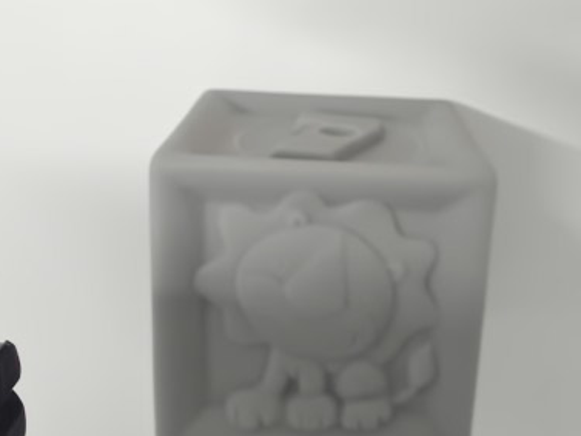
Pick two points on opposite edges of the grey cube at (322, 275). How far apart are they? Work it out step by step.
Real size ≈ 5.4 cm
Edges: (153, 269), (486, 282)
Size in pixels = sqrt((486 - 153)^2 + (282 - 269)^2) = 333 px
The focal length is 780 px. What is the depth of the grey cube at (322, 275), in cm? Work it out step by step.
Distance = focal length * real size / size in pixels = 780 * 5.4 / 333 = 12.6 cm
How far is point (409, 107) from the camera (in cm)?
16.6
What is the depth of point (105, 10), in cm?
16.2
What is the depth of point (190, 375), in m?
0.130
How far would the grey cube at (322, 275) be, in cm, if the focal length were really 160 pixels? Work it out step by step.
Distance = focal length * real size / size in pixels = 160 * 5.4 / 333 = 2.6 cm
